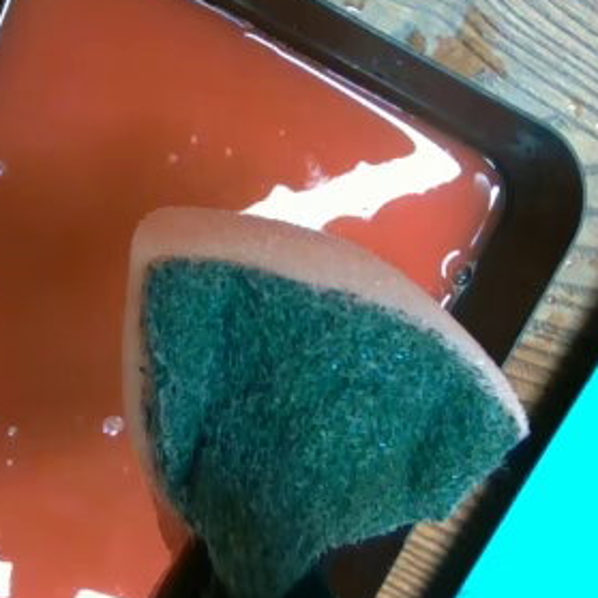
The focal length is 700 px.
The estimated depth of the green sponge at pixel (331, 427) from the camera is 81 millimetres.
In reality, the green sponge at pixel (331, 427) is 35 millimetres wide.
